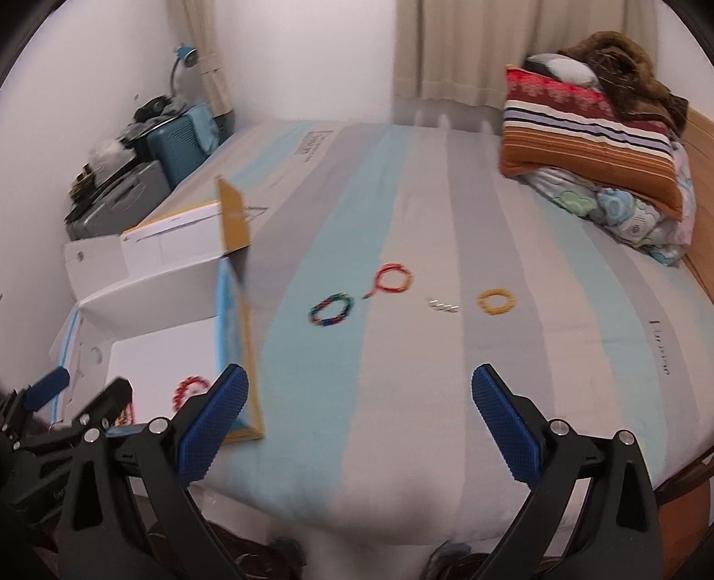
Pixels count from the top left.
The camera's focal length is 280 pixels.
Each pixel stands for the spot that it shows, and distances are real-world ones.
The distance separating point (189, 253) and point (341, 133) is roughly 80.9 cm.
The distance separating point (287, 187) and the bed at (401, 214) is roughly 36.0 cm.
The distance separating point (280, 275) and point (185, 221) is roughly 28.3 cm.
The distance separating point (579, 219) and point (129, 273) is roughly 129.4 cm.
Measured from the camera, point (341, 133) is 103.4 cm away.
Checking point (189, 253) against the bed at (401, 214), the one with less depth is point (189, 253).
